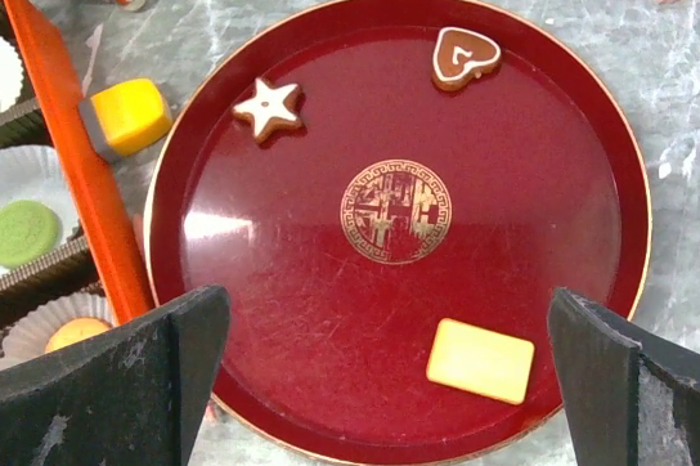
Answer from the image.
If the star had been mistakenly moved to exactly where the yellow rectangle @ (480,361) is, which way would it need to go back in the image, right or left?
Left
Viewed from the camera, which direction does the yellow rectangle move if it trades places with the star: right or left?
Left
